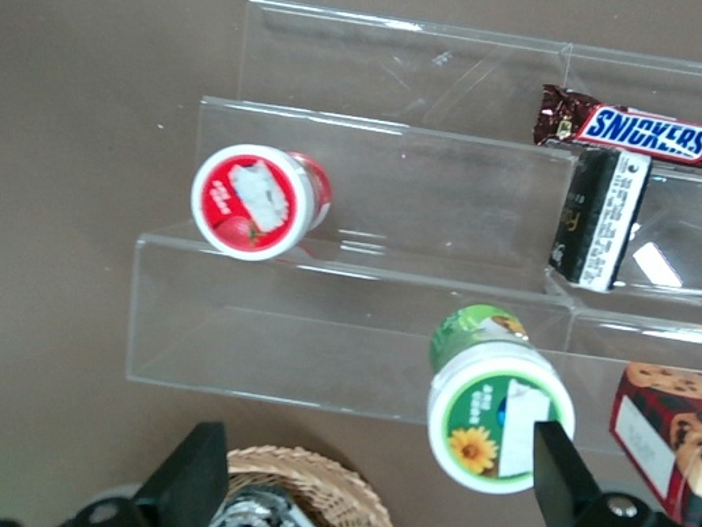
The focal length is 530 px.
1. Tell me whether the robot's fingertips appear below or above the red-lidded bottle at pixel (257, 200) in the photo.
below
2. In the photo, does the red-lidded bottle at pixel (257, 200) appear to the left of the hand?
yes
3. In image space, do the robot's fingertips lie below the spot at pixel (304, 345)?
yes
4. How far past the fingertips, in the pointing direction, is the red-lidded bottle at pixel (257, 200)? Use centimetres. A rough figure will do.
10 centimetres
